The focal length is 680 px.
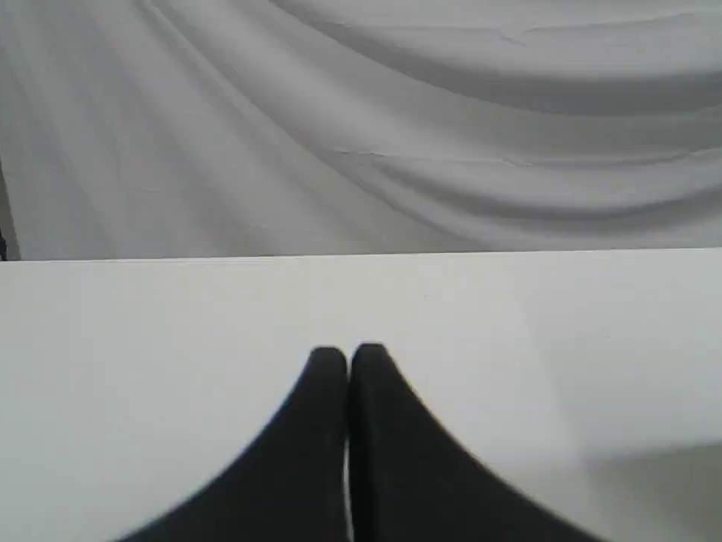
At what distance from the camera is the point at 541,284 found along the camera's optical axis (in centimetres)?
64.7

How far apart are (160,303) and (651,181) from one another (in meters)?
1.012

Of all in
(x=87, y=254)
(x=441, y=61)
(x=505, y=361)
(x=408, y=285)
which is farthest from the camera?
(x=87, y=254)

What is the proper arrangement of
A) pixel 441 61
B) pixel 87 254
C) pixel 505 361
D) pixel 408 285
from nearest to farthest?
1. pixel 505 361
2. pixel 408 285
3. pixel 441 61
4. pixel 87 254

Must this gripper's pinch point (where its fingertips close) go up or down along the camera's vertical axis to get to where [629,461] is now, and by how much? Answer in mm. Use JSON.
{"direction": "down", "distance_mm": 93}

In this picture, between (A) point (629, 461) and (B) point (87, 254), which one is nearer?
(A) point (629, 461)

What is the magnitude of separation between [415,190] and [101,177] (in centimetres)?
65.6

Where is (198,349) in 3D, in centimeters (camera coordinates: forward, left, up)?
(56.7, 13.5, -6.6)

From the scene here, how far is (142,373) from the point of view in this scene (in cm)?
53.7

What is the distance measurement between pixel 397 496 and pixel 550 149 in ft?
4.256

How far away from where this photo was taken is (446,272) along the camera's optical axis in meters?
0.678

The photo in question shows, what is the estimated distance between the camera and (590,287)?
2.099 feet

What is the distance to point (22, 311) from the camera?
641 mm

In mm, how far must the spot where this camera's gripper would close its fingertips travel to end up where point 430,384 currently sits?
397

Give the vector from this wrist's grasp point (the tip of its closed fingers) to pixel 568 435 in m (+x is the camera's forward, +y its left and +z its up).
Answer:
(0.333, -0.137, -0.084)

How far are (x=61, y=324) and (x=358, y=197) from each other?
848 mm

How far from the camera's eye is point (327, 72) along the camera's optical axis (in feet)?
4.238

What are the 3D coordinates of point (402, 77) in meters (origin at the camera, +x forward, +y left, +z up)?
(1.268, -0.079, 0.366)

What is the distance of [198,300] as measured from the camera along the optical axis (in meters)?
0.646

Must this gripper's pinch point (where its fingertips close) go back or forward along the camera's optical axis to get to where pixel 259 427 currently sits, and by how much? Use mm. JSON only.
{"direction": "forward", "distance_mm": 349}

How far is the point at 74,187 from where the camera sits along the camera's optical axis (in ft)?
4.650

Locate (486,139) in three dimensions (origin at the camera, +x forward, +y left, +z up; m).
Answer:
(1.301, -0.242, 0.253)

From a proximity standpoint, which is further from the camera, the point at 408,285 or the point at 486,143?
the point at 486,143

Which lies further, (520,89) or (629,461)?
(520,89)

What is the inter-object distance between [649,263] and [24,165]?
1.261m

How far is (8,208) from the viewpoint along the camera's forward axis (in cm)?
148.0

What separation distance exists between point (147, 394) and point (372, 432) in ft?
1.505
